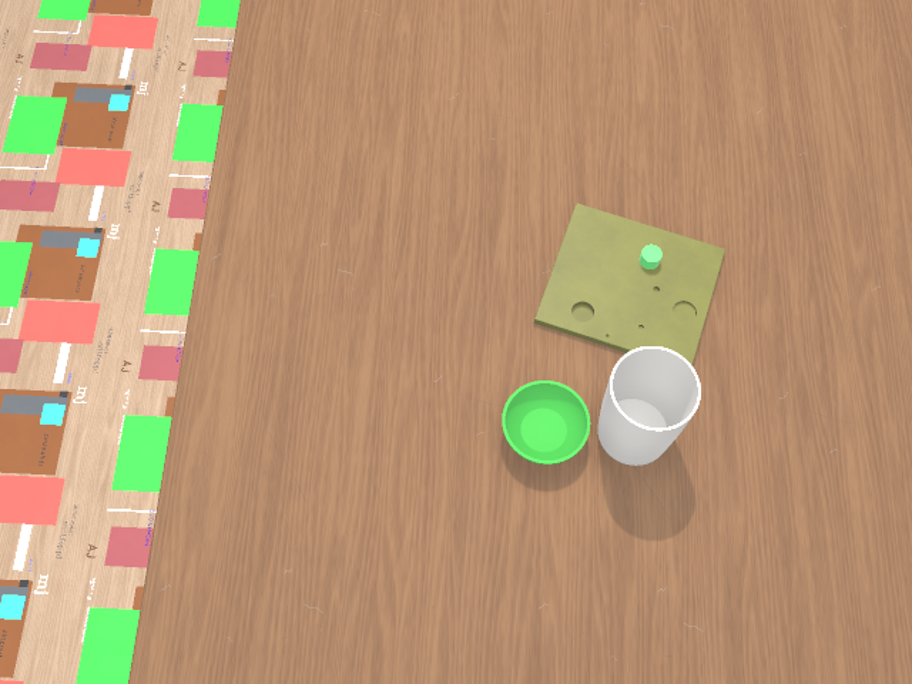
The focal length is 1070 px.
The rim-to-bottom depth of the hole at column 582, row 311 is 0.3 inches.
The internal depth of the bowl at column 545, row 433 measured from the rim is 1.0 inches.
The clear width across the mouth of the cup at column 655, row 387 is 3.1 inches.
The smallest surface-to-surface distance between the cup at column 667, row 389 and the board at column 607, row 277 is 1.7 inches.
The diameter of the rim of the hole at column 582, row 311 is 1.0 inches.
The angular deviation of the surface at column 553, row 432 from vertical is 90 deg.
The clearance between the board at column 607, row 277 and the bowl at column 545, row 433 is 2.9 inches.
